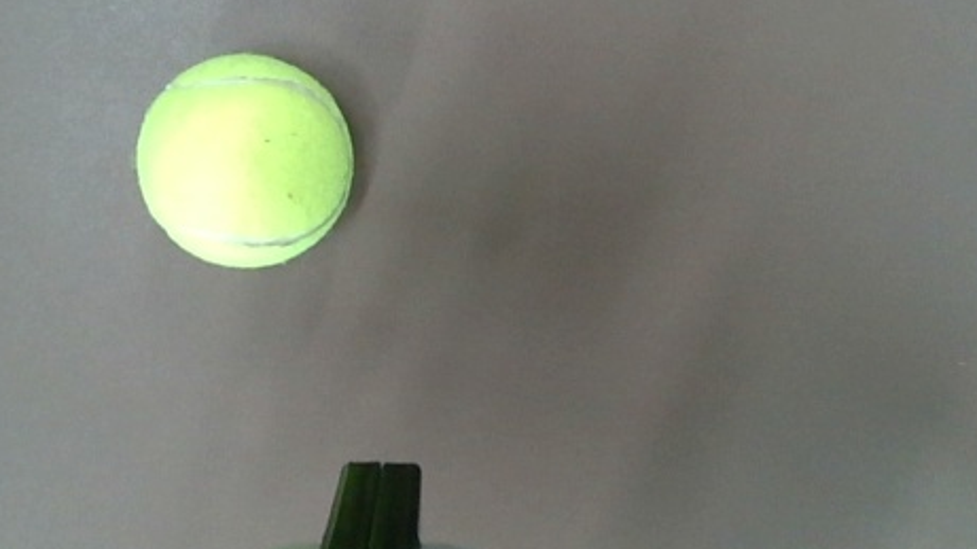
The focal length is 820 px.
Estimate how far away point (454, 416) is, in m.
0.32
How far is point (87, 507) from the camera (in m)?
0.30
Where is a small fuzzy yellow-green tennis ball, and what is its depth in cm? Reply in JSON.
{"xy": [242, 147], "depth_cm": 24.3}
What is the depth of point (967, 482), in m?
0.35
